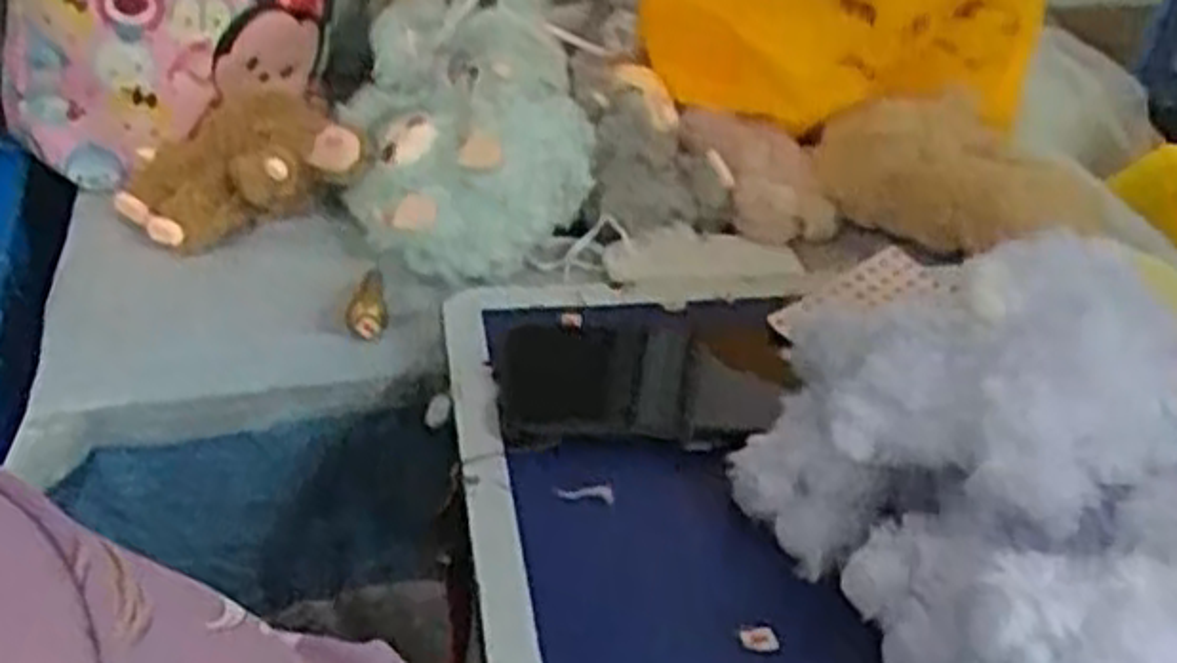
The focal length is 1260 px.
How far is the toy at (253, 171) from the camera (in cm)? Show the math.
Opposite edges: (149, 238), (326, 109)
Real span ≈ 12.4 cm
Apparent span = √((326 − 149)² + (238 − 109)²) = 219 px
Distance from the camera = focal length × real span / apparent span = 1260 × 12.4 / 219 = 71.3 cm
